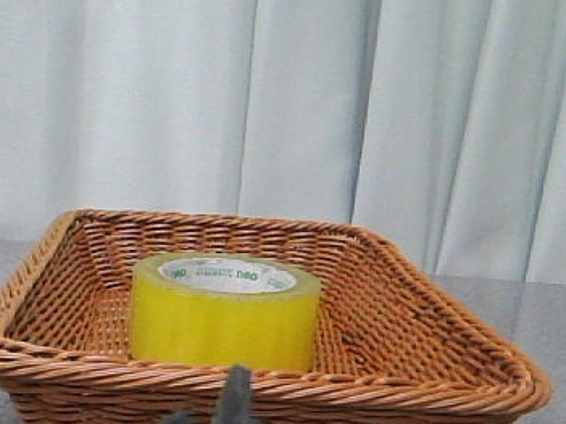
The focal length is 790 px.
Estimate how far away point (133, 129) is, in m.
0.764
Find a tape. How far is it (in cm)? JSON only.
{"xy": [203, 307], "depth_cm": 40.4}
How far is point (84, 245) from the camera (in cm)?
59.6
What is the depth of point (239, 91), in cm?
75.1
